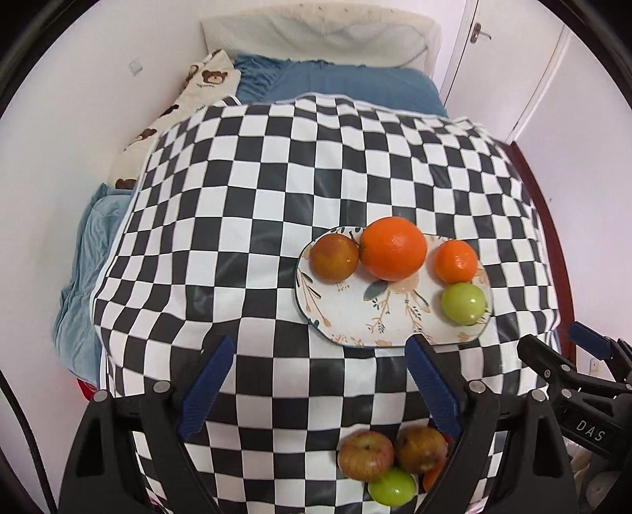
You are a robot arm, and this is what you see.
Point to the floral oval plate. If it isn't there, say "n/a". (356, 316)
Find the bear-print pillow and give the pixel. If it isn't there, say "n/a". (205, 83)
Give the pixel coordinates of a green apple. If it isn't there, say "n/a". (463, 303)
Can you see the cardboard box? no
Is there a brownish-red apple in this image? yes
